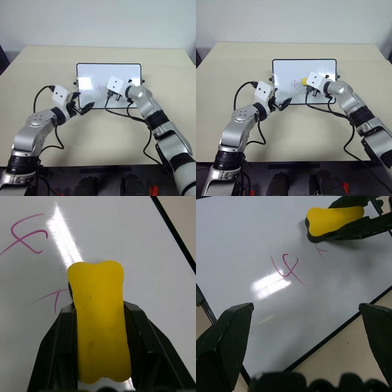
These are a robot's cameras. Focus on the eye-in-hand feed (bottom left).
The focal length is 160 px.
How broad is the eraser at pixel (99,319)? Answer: 0.024 m
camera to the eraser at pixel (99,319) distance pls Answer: 0.080 m
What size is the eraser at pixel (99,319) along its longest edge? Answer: 0.059 m
